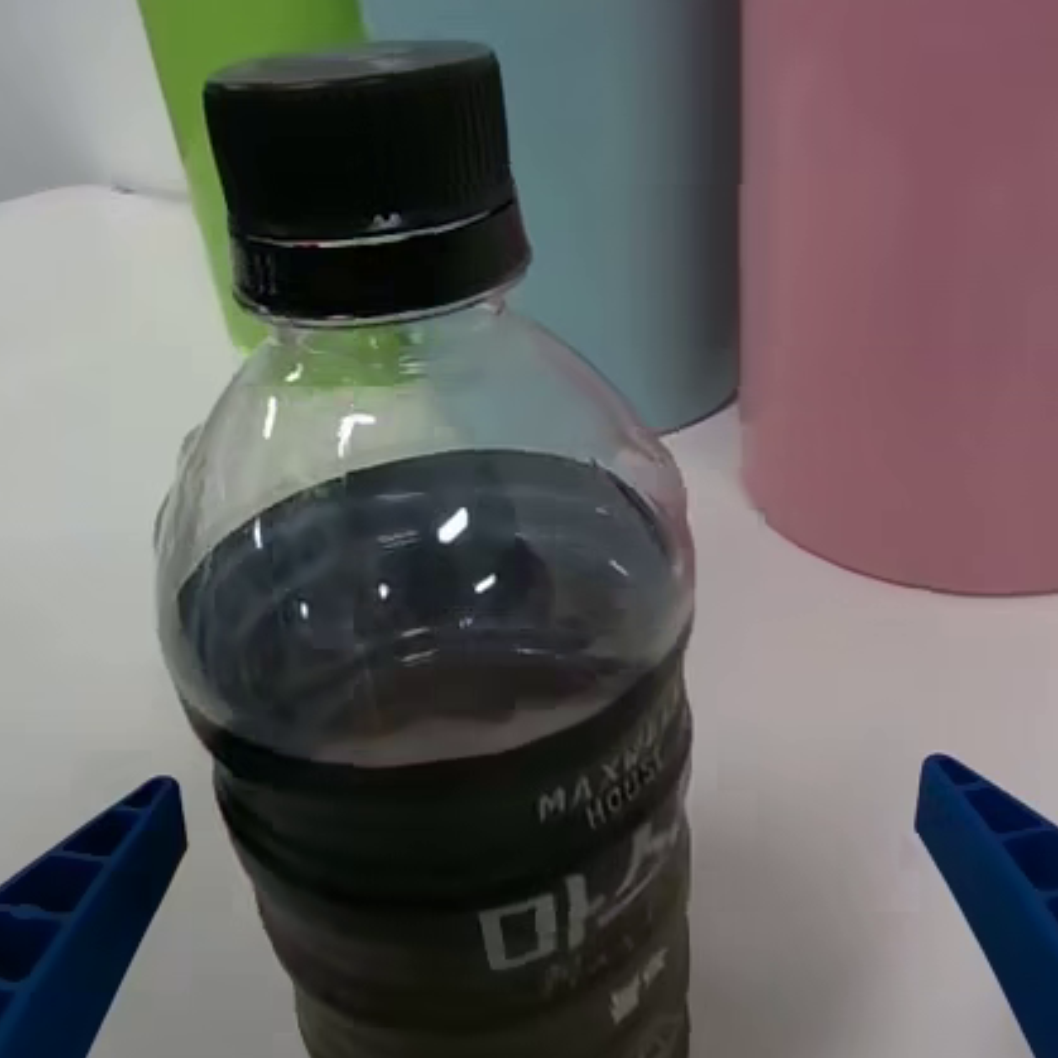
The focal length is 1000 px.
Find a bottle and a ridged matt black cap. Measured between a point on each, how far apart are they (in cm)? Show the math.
Bottle: pixel (430, 627), depth ~ 10.3 cm
Ridged matt black cap: pixel (377, 180), depth ~ 9.1 cm
Offset in the image plane ~ 4.2 cm
Depth offset = 10.3 - 9.1 = 1.2 cm
Total distance = sqrt(offset in the image plane**2 + depth offset**2) = sqrt(4.2**2 + 1.2**2) = 4.4 cm
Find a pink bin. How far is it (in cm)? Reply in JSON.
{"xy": [953, 200], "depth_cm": 24.9}
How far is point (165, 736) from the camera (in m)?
0.281
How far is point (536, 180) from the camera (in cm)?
34.7
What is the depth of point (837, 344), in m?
0.290
